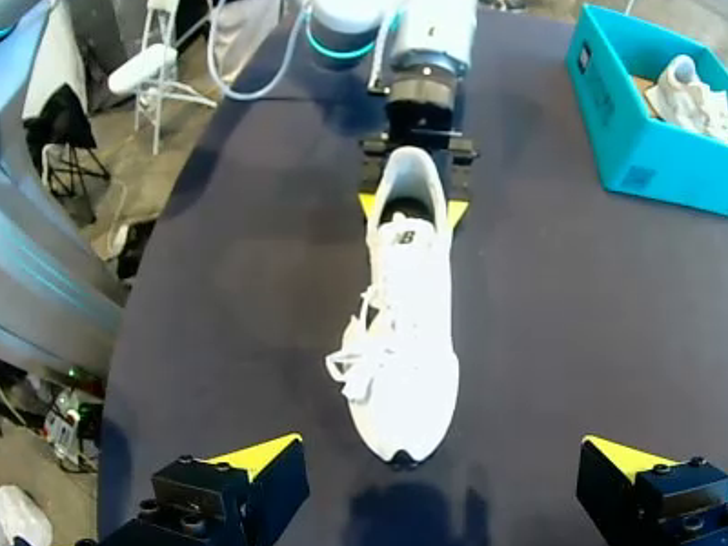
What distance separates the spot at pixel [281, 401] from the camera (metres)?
0.377 m
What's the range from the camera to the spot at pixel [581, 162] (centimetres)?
47.6 cm
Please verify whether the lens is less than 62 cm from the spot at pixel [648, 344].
yes
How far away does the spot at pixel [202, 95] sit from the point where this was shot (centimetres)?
201.3 cm
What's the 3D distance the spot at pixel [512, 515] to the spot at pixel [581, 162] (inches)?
18.7 in
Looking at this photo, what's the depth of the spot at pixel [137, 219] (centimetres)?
161.6 cm
